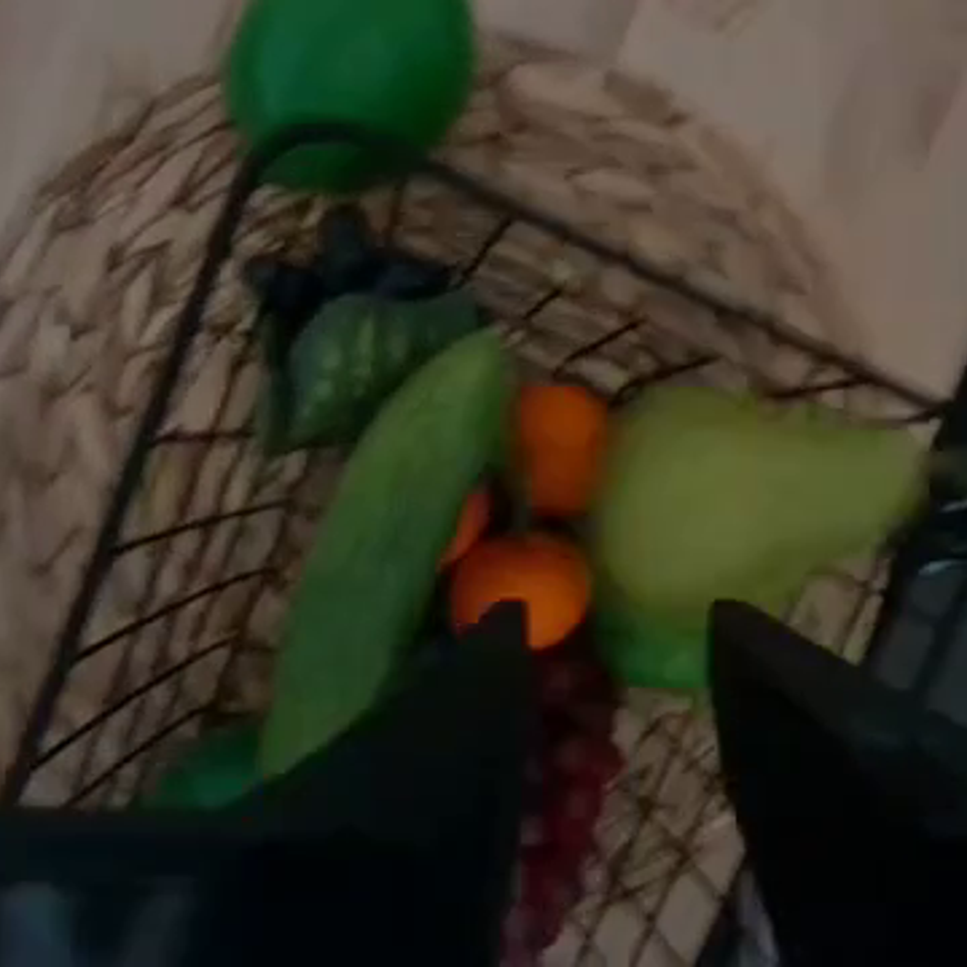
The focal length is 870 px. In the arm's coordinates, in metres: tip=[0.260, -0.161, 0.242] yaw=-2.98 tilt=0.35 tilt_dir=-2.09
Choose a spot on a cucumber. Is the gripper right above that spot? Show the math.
Cucumber: pixel (431, 441)
Spot straight below the gripper: (465, 510)
Gap right in the picture: about -0.015 m
Gap up in the picture: about 0.023 m
Picture right, in the arm's axes = (cos(yaw), sin(yaw)) = (cos(-2.98), sin(-2.98)) = (-0.987, -0.161)
Picture up, in the arm's axes = (-sin(yaw), cos(yaw)) = (0.161, -0.987)
Move = gap right * picture right + gap up * picture up = -0.015 * (-0.987, -0.161) + 0.023 * (0.161, -0.987) = (0.019, -0.020) m
New position = tip + move = (0.260, -0.161) + (0.019, -0.020) = (0.279, -0.181) m
Distance to move = sqrt(0.019^2 + (-0.020)^2) = 0.028 m
Lined up (within 0.02 m)? 0.028 >= 0.02, so no
